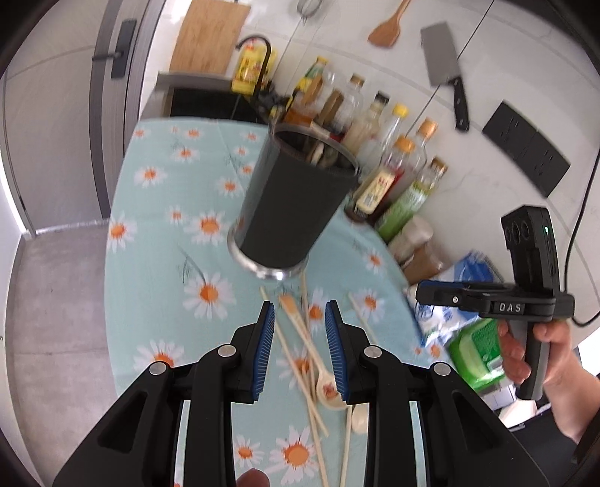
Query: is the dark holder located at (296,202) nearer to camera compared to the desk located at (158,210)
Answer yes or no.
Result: Yes
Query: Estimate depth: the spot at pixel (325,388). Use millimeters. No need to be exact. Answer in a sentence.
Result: Along the camera's viewing axis, the spot at pixel (325,388) is 229 millimetres out.
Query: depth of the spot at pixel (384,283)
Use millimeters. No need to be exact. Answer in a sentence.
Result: From the lens, the spot at pixel (384,283) is about 386 millimetres away.
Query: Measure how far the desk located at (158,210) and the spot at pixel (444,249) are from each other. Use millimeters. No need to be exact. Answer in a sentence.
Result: Between the desk located at (158,210) and the spot at pixel (444,249), the distance is 499 millimetres.
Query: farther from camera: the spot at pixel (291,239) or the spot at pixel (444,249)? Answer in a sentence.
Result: Of the pair the spot at pixel (291,239) and the spot at pixel (444,249), the one farther out is the spot at pixel (444,249).
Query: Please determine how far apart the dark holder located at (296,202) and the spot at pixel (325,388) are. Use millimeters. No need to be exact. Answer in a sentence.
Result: Taking depth into account, the dark holder located at (296,202) and the spot at pixel (325,388) are 204 millimetres apart.
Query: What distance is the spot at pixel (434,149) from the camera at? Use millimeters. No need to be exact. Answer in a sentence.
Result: Seen from the camera, the spot at pixel (434,149) lies at a depth of 387 millimetres.
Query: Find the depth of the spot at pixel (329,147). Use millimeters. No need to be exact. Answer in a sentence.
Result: Seen from the camera, the spot at pixel (329,147) lies at a depth of 263 millimetres.
